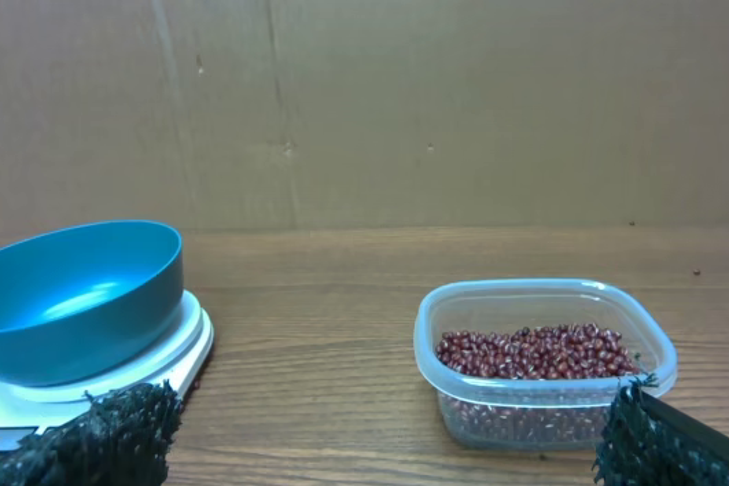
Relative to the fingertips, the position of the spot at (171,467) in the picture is lower.
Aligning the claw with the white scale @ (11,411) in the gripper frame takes 27.2 centimetres left and 16.6 centimetres down.
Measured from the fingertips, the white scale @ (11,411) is 35.7 centimetres away.
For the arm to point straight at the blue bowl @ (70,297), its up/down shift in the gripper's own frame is 13.7 centimetres down.
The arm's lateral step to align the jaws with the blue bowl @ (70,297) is 29.4 centimetres left.
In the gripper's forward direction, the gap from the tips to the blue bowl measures 26.9 centimetres.
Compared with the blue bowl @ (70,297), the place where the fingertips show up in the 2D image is lower.
